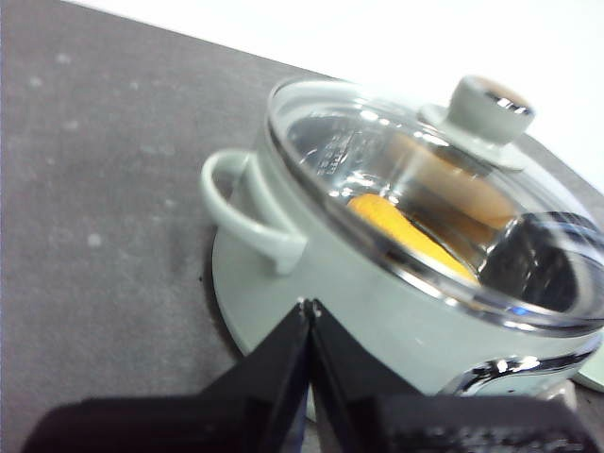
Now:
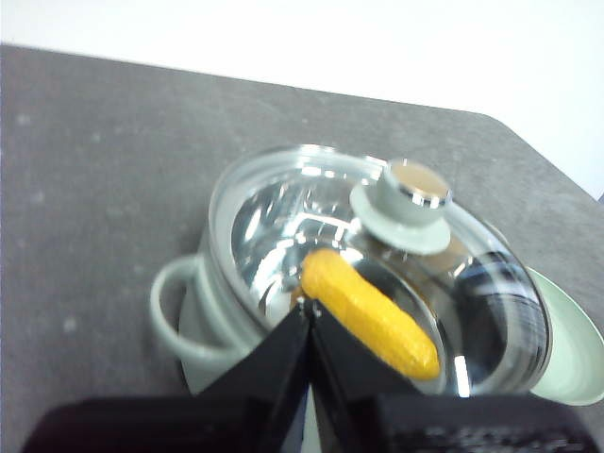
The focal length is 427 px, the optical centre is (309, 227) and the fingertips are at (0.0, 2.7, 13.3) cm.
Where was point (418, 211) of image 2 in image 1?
[502, 115]
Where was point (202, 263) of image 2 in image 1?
[255, 159]
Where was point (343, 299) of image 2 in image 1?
[388, 234]
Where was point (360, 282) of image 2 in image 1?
[407, 225]
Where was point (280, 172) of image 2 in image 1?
[339, 107]
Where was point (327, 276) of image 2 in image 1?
[373, 215]
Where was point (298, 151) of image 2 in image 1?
[356, 89]
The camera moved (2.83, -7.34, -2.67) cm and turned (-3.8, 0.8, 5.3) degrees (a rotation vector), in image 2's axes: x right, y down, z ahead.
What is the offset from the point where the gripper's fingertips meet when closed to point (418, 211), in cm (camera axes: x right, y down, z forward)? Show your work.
In image 1: (502, 115)
Lens distortion: small
Corrected for the turn = (502, 115) rotated by (3.8, -0.8, -5.3) degrees = (486, 67)
Parallax in y = 67 − 211 = -144 px
Pixels from centre = 67 − 227 = -160 px
Depth = (focal length × move down − pixels from centre × move ahead) ÷ parallax = (427 × (-7.34) − (-160) × (-2.67)) ÷ (-144) = (-3134.18 − 427.2) ÷ (-144) = -3561.38 ÷ (-144) = 24.7 cm
Right of the camera = (x − centre x) × depth ÷ focal length = (418 − 309) × 24.7 ÷ 427 = 6.3 cm
Down from the camera = (y − centre y) × depth ÷ focal length = (211 − 227) × 24.7 ÷ 427 = -0.9 cm
Offset = (right, down, depth) − fingertips = (6.3, -0.9, 24.7) − (0.0, 2.7, 13.3) = (6.3, -3.6, 11.4) cm
Between the fingers? no
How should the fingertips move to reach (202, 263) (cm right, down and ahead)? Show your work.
In image 1: (255, 159)
Lens distortion: small
Corrected for the turn = (255, 159) rotated by (3.8, -0.8, -5.3) degrees = (241, 135)
Parallax in y = 135 − 263 = -128 px
Pixels from centre = 135 − 227 = -92 px
Depth = (focal length × move down − pixels from centre × move ahead) ÷ parallax = (427 × (-7.34) − (-92) × (-2.67)) ÷ (-128) = (-3134.18 − 245.64) ÷ (-128) = -3379.82 ÷ (-128) = 26.4 cm
Right of the camera = (x − centre x) × depth ÷ focal length = (202 − 309) × 26.4 ÷ 427 = -6.6 cm
Down from the camera = (y − centre y) × depth ÷ focal length = (263 − 227) × 26.4 ÷ 427 = 2.2 cm
Offset = (right, down, depth) − fingertips = (-6.6, 2.2, 26.4) − (0.0, 2.7, 13.3) = (-6.6, -0.5, 13.1) cm
Between the fingers? no
